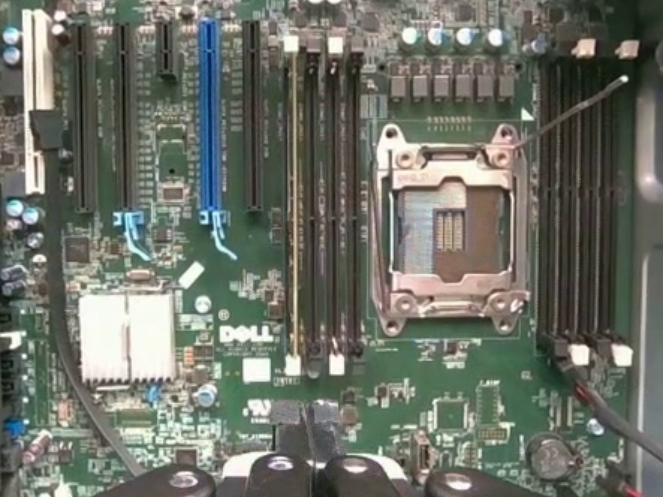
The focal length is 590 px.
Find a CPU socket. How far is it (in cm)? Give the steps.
Position in the image: (451, 202)
Opposite edges: (447, 145), (450, 317)
Span in pixels = √((450 - 447)² + (317 - 145)²) = 172 px
Physical span ≈ 8.3 cm
Distance = focal length × physical span / span in pixels = 590 × 8.3 / 172 = 28.5 cm
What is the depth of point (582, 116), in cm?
28.5
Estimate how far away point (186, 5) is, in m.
0.28
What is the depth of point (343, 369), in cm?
27.6
